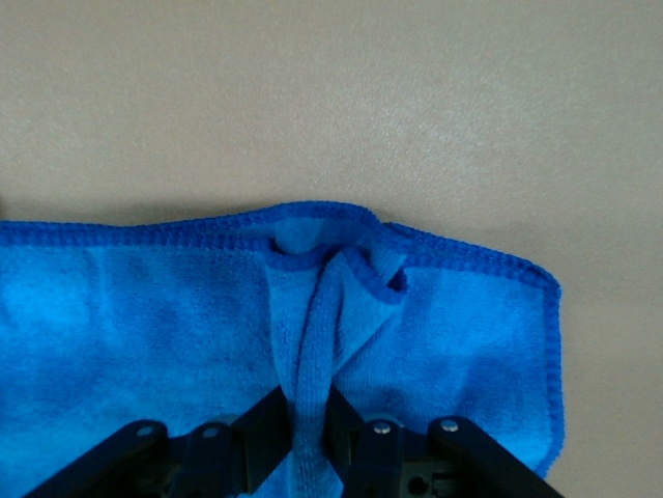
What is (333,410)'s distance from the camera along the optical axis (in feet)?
0.419

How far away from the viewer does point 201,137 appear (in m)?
0.139

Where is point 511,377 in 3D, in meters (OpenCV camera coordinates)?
(0.065, 0.046, 0.147)

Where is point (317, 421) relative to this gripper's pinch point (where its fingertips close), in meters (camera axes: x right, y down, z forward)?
(0.005, -0.005, -0.035)

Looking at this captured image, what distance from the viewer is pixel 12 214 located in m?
0.143

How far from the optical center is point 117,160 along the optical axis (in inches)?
5.50

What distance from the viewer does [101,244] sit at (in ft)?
0.446

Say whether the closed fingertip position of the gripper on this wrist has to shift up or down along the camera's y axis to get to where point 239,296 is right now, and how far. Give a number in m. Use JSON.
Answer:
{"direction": "up", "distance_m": 0.044}

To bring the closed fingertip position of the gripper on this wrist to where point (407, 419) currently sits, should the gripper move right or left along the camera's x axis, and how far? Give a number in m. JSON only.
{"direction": "right", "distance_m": 0.038}

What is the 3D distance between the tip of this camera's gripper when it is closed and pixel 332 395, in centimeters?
3.1

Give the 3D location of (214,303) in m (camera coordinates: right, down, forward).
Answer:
(-0.042, 0.018, 0.140)

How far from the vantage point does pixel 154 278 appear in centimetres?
13.8

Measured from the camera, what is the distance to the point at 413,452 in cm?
10.4

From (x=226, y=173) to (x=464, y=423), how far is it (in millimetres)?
109

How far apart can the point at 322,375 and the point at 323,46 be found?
10.9cm

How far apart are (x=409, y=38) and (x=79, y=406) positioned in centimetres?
17.4

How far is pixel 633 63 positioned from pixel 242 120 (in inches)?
5.34

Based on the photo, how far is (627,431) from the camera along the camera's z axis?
0.159 metres

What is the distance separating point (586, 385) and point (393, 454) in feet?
0.345

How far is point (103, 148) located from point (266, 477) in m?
0.119

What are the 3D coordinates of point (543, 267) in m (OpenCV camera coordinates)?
(0.078, 0.006, 0.148)

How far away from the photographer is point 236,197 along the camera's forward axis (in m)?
0.142
